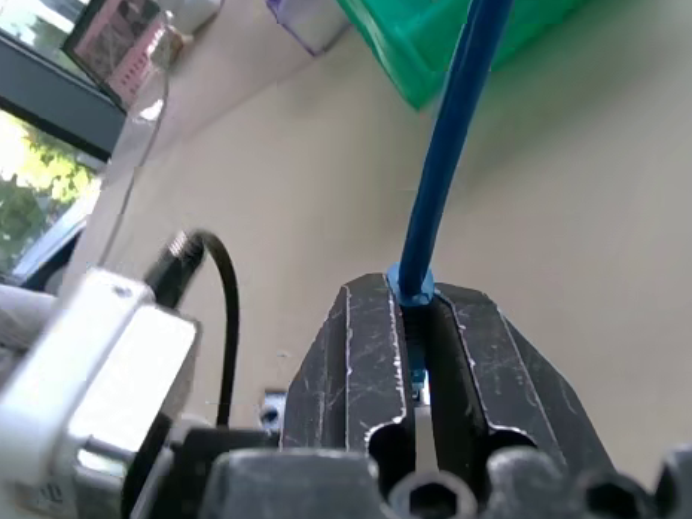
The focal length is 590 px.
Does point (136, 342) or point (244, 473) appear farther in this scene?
point (136, 342)

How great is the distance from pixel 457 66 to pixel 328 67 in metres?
0.306

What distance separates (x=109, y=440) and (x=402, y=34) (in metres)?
0.183

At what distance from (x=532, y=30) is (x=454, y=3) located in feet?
0.123

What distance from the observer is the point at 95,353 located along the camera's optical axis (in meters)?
0.115

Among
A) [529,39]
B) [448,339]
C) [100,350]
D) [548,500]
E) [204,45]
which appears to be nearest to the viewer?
[548,500]

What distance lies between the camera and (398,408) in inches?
2.49

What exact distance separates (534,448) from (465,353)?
0.63 inches

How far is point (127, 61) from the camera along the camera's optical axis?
2.755ft

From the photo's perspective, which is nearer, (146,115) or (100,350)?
(100,350)

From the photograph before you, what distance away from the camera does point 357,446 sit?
0.194 ft

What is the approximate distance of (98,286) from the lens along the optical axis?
12.3 cm

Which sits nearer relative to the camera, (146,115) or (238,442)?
(238,442)

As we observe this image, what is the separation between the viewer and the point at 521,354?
7.3cm

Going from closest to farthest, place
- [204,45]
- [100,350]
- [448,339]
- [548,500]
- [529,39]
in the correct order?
[548,500]
[448,339]
[100,350]
[529,39]
[204,45]

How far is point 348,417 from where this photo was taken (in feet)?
0.206

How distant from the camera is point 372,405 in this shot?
0.064m

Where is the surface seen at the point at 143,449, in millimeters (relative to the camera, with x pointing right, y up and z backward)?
(-38, -36, -111)

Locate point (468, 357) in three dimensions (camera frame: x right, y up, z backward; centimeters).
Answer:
(1.5, -1.2, -7.2)

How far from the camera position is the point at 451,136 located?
0.257ft

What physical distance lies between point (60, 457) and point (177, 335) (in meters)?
0.032

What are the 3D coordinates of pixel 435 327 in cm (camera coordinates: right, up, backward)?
(1.3, -1.0, -8.5)
